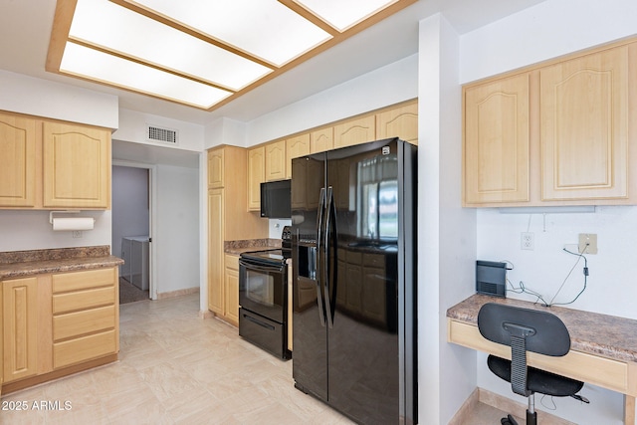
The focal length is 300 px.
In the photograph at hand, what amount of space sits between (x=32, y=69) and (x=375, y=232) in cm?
316

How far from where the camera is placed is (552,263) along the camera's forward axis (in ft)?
6.59

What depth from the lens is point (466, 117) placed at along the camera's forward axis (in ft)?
6.92

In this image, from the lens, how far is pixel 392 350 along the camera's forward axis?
1.83 metres

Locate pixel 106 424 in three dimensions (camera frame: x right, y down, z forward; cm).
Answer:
(-145, 145, 206)

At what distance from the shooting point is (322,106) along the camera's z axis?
3012mm

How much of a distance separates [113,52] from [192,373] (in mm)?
2690

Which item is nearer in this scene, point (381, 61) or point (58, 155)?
point (381, 61)

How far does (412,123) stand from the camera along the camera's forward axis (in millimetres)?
2311

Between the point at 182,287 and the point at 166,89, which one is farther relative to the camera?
the point at 182,287

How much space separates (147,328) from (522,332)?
13.1ft

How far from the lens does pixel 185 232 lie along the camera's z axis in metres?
5.51

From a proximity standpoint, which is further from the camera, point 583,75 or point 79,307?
point 79,307

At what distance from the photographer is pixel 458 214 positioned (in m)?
2.08

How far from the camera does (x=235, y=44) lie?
2.13m

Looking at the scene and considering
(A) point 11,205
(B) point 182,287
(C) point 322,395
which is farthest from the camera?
(B) point 182,287

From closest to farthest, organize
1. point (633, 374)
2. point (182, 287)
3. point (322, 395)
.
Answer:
point (633, 374)
point (322, 395)
point (182, 287)

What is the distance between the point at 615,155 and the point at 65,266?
13.1ft

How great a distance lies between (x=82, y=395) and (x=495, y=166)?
11.6 ft

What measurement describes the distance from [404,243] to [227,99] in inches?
95.8

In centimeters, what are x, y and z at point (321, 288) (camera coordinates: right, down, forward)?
(2, 54, 216)

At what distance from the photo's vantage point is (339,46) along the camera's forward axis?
218 centimetres

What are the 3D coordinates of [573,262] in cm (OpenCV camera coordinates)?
(163, 32, 193)
